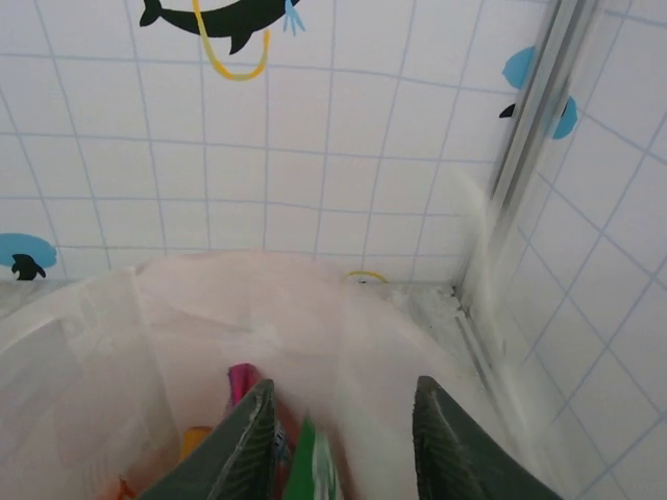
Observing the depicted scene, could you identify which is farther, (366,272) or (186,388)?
(366,272)

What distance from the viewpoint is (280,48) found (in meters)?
0.427

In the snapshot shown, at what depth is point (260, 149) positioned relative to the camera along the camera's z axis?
489 millimetres

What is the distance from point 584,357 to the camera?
1.340ft

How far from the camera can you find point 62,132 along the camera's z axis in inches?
17.94

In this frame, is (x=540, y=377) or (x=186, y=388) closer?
(x=186, y=388)

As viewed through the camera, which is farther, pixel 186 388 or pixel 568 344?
pixel 568 344

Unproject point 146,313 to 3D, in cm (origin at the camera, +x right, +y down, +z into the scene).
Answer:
(-9.6, 3.1, 20.3)

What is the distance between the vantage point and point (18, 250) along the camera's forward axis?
1.764 feet

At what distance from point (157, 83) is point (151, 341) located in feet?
1.085

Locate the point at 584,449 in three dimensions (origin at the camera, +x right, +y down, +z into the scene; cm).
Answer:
(24.8, 20.0, 40.5)

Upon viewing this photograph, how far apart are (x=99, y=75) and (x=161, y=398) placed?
14.08 inches

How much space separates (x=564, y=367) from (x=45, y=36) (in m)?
0.634

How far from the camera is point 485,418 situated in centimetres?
43.6

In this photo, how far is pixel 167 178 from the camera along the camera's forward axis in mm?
500

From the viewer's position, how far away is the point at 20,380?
166 millimetres

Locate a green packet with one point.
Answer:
[313,464]

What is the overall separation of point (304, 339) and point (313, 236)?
35.7 cm
